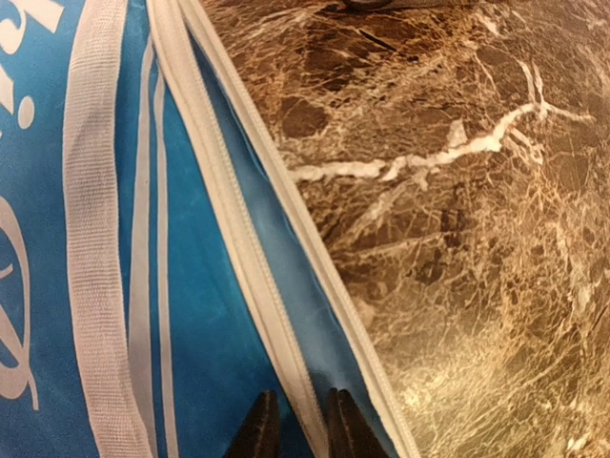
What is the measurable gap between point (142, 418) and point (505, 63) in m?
0.204

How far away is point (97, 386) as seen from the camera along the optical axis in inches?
3.26

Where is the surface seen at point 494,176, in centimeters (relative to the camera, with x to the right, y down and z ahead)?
(7.6, -2.1, 11.0)

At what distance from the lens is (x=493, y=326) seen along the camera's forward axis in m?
0.103

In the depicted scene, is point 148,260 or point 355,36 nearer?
point 148,260

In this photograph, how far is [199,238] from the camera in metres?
0.093

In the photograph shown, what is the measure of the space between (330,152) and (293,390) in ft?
0.252

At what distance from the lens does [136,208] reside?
9.2cm

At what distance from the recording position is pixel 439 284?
0.103 meters

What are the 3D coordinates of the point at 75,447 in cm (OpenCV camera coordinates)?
(-7.8, 7.6, 7.9)

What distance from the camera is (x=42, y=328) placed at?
8.3 centimetres

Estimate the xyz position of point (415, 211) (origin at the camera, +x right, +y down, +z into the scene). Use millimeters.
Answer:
(40, -6, 106)

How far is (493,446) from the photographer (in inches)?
3.80

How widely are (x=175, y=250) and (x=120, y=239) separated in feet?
0.061

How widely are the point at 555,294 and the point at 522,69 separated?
0.105 metres

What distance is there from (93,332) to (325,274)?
0.075m

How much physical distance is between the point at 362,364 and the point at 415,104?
0.093 m

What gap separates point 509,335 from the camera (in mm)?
103

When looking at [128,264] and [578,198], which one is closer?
[128,264]

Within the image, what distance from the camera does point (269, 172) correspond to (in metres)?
0.099

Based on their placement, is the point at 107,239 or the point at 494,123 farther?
the point at 494,123
